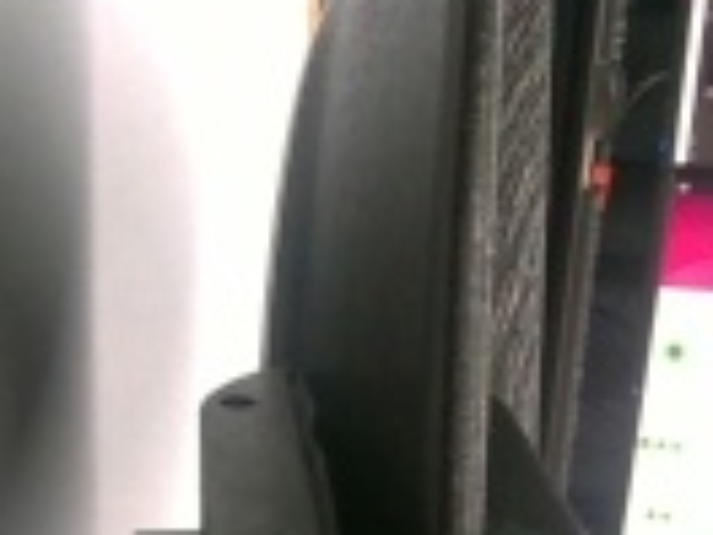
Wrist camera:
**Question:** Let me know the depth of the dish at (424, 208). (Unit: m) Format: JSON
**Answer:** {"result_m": 0.080}

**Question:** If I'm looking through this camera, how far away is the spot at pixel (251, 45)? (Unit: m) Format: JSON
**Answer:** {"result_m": 0.355}

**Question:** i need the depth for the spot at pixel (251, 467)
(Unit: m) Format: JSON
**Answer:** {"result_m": 0.094}

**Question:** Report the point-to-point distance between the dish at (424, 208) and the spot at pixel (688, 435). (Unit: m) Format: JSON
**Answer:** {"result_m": 1.695}

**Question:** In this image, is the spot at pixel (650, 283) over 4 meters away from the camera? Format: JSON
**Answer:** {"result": false}

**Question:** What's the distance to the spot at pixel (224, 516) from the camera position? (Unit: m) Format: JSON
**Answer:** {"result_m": 0.085}

